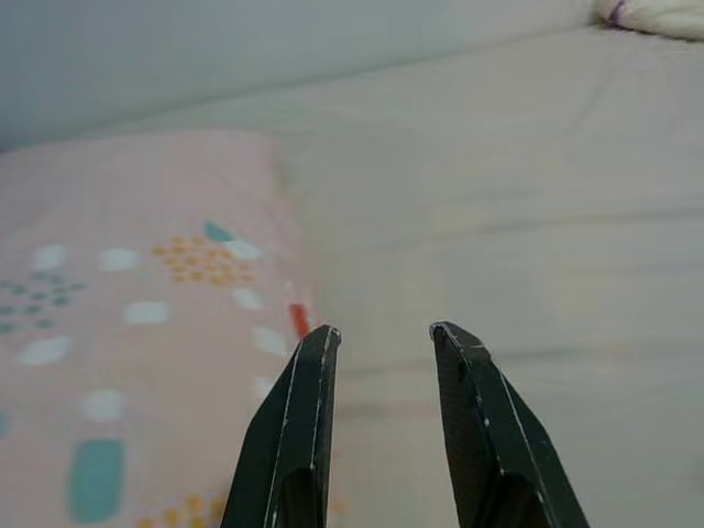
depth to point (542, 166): 527mm
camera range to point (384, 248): 439mm
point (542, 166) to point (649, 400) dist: 316mm
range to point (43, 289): 233mm
